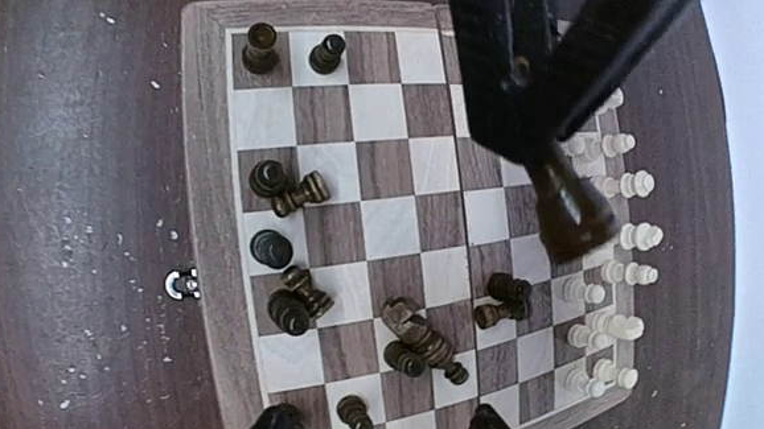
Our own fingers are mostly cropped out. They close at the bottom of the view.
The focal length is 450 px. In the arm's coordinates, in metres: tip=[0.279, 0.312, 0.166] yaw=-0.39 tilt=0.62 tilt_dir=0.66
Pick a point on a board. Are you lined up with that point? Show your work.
Board: at (426, 215)
Going straight down, the gripper lands at: (303, 341)
Gap right in the picture ≈ 0.072 m
Gap up in the picture ≈ 0.056 m
Picture right, in the arm's axes = (cos(yaw), sin(yaw)) = (cos(-0.39), sin(-0.39)) = (0.925, -0.380)
Picture up, in the arm's axes = (-sin(yaw), cos(yaw)) = (0.380, 0.925)
Move = gap right * picture right + gap up * picture up = 0.072 * (0.925, -0.380) + 0.056 * (0.380, 0.925) = (0.088, 0.024) m
Goal = tip + move = (0.279, 0.312) + (0.088, 0.024) = (0.367, 0.336) m
Length of the move = sqrt(0.088^2 + 0.024^2) = 0.091 m
Lined up (within 0.02 m)? 0.091 >= 0.02, so no
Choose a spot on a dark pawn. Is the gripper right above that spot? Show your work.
Dark pawn: at (327, 57)
Going straight down, the gripper lands at: (303, 341)
Gap right in the picture ≈ 0.014 m
Gap up in the picture ≈ 0.130 m
Picture right, in the arm's axes = (cos(yaw), sin(yaw)) = (cos(-0.39), sin(-0.39)) = (0.925, -0.380)
Picture up, in the arm's axes = (-sin(yaw), cos(yaw)) = (0.380, 0.925)
Move = gap right * picture right + gap up * picture up = 0.014 * (0.925, -0.380) + 0.130 * (0.380, 0.925) = (0.062, 0.115) m
Goal = tip + move = (0.279, 0.312) + (0.062, 0.115) = (0.341, 0.427) m
Length of the move = sqrt(0.062^2 + 0.115^2) = 0.131 m
Lined up (within 0.02 m)? 0.131 >= 0.02, so no
